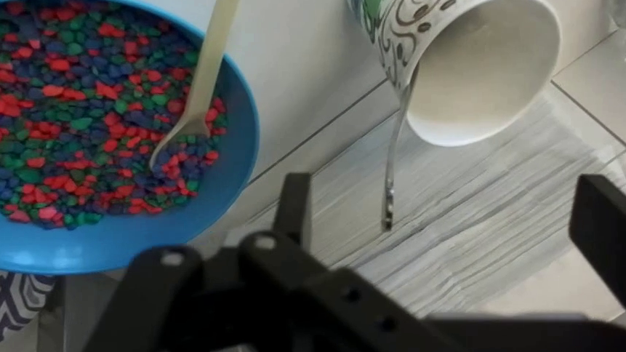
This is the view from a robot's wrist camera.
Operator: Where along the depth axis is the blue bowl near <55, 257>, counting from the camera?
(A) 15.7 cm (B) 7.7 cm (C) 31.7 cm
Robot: (C) 31.7 cm
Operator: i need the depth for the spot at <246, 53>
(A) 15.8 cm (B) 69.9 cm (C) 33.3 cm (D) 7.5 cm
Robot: (C) 33.3 cm
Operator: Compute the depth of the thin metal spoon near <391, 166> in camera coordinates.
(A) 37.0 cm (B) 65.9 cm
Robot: (A) 37.0 cm
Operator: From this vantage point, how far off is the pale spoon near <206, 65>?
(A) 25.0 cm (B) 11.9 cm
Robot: (A) 25.0 cm
